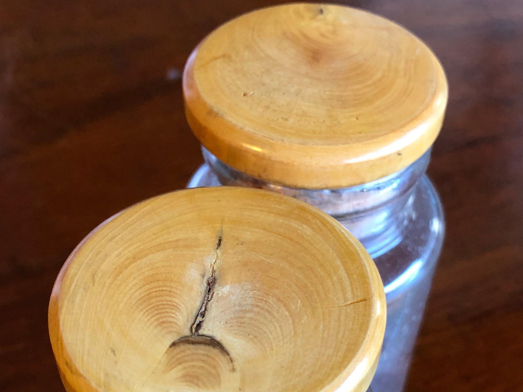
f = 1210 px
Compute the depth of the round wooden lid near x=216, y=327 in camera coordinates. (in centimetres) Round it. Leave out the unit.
19
